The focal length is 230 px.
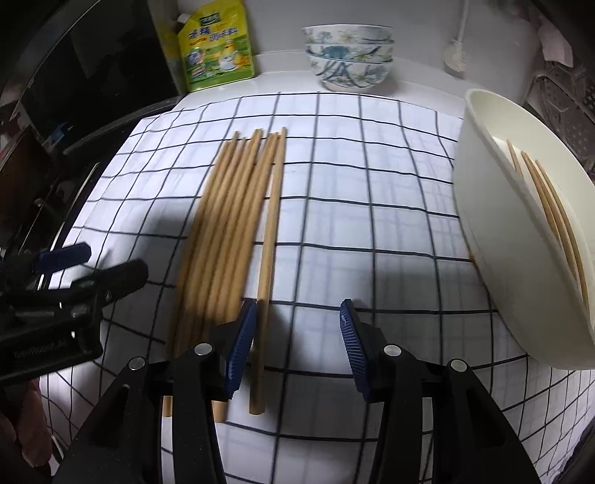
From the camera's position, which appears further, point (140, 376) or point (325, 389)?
point (325, 389)

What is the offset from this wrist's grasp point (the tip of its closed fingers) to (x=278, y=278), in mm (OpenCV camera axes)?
(-14, -21, 10)

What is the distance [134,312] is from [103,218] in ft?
0.402

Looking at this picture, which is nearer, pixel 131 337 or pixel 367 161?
pixel 131 337

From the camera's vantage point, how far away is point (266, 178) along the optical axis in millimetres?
176

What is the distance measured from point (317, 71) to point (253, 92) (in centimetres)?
10.1

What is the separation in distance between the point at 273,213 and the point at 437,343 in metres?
0.138

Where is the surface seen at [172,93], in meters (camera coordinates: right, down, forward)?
(-0.219, -0.278, 0.280)

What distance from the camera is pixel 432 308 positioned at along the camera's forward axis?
0.124m

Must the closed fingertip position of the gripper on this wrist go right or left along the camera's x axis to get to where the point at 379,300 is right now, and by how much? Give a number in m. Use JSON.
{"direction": "right", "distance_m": 0.047}

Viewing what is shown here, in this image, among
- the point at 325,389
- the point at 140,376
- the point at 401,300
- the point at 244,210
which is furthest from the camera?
the point at 244,210

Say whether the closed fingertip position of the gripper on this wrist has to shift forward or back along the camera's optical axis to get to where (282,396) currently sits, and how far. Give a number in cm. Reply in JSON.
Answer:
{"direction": "back", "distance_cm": 2.2}

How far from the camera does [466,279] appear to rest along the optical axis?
130 millimetres

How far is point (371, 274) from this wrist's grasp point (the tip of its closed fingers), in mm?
51

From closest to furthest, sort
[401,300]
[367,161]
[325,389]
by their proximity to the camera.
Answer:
[325,389]
[401,300]
[367,161]

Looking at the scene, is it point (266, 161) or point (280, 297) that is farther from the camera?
point (266, 161)

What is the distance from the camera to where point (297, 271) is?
0.461ft

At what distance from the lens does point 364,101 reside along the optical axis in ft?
0.688

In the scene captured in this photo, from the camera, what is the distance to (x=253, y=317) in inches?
4.46

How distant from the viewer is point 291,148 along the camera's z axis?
19.3cm

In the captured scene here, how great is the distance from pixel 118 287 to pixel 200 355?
2.48 inches

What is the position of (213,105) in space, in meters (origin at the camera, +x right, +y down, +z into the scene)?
(-0.107, -0.186, 0.231)

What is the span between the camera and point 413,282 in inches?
5.23

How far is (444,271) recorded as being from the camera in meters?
0.134

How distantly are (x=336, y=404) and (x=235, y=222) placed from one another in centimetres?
13.4

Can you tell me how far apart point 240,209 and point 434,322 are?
0.508 ft

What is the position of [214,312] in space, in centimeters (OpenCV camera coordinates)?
(-5.1, 3.6, 12.8)
